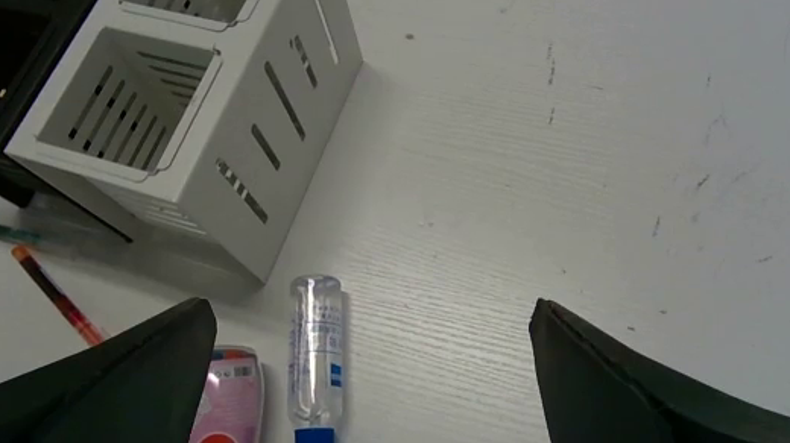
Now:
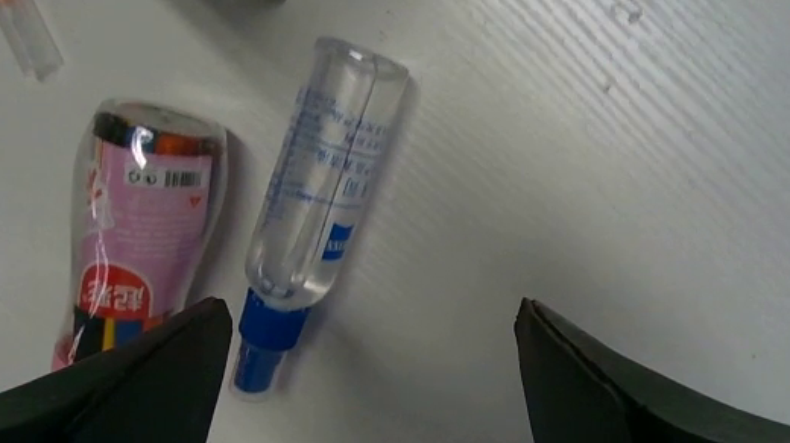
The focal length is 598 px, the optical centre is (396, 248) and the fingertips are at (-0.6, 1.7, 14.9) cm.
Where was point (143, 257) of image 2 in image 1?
[230, 424]
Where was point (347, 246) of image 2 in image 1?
[342, 381]
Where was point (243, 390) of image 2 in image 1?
out of view
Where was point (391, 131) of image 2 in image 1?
[343, 316]
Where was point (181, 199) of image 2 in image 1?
[244, 383]
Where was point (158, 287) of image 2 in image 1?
out of view
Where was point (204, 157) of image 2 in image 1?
[250, 358]
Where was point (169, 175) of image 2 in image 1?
[236, 369]
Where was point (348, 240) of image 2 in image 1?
[341, 377]
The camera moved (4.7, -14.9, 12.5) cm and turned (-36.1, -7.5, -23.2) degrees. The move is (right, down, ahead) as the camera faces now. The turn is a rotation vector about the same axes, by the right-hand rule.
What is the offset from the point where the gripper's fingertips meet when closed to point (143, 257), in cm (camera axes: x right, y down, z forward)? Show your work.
In image 1: (230, 424)
Lens distortion: small
With the camera's turn undone = (230, 424) rotated by (36.1, 7.5, 23.2) degrees = (329, -23)
Parallax in y = -23 − 257 = -280 px
Pixels from centre = -23 − 248 = -271 px
Depth = (focal length × move down − pixels from centre × move ahead) / parallax = (598 × (-14.9) − (-271) × 12.5) / (-280) = (-8910.2 − (-3387.5)) / (-280) = -5522.7 / (-280) = 19.7 cm
Right of the camera = (x − centre x) × depth / focal length = (143 − 396) × 19.7 / 598 = -8.3 cm
Down from the camera = (y − centre y) × depth / focal length = (257 − 248) × 19.7 / 598 = 0.3 cm
From the fingertips = (right, down, depth) − fingertips = (-8.3, 0.3, 19.7) − (-0.6, 1.7, 14.9) = (-7.7, -1.4, 4.8) cm
If I closed now, would that point be between the fingertips? no
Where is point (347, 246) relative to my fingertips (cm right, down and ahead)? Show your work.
In image 1: (342, 381)
Lens distortion: small
With the camera's turn undone = (342, 381) rotated by (36.1, 7.5, 23.2) degrees = (450, -20)
Parallax in y = -20 − 246 = -266 px
Pixels from centre = -20 − 248 = -268 px
Depth = (focal length × move down − pixels from centre × move ahead) / parallax = (598 × (-14.9) − (-268) × 12.5) / (-266) = (-8910.2 − (-3350)) / (-266) = -5560.2 / (-266) = 20.9 cm
Right of the camera = (x − centre x) × depth / focal length = (347 − 396) × 20.9 / 598 = -1.7 cm
Down from the camera = (y − centre y) × depth / focal length = (246 − 248) × 20.9 / 598 = -0.1 cm
From the fingertips = (right, down, depth) − fingertips = (-1.7, -0.1, 20.9) − (-0.6, 1.7, 14.9) = (-1.1, -1.8, 6.0) cm
If I closed now, would that point be between the fingertips? no
